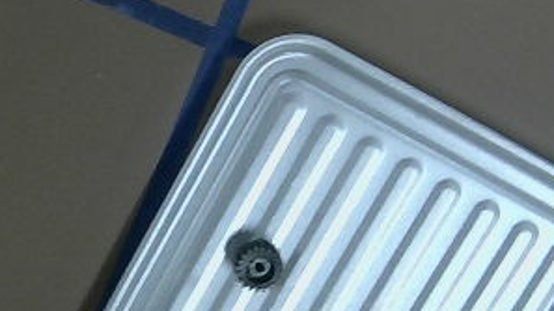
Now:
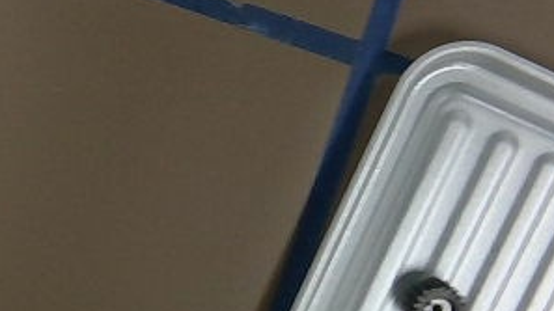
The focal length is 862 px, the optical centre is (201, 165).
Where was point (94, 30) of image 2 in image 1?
out of view
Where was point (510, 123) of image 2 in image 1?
[338, 108]
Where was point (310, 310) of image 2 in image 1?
[155, 259]
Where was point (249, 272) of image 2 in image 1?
[104, 223]
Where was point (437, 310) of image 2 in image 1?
[259, 267]
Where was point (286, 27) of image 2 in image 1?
[147, 11]
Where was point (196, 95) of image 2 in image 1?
[66, 65]
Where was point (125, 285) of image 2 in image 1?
out of view
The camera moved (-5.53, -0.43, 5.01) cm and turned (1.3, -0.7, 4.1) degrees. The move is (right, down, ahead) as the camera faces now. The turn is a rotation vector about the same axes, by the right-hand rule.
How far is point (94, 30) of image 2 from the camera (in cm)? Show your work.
Same point in image 1: out of view, so can't triangulate
Depth by eye: about 32.7 cm
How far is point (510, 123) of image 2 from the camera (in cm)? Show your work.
Same point in image 1: (338, 108)
Lens distortion: small
Corrected for the turn = (338, 108) rotated by (-1.3, 0.7, -4.1) degrees = (345, 117)
Disparity in x = 345 - 510 = -165 px
Pixels from centre = 345 - 201 = 144 px
Depth = (focal length * move right - pixels from centre * move ahead) / disparity = (862 * (-5.53) - 144 * 5.01) / (-165) = (-4766.86 - 721.44) / (-165) = -5488.3 / (-165) = 33.3 cm
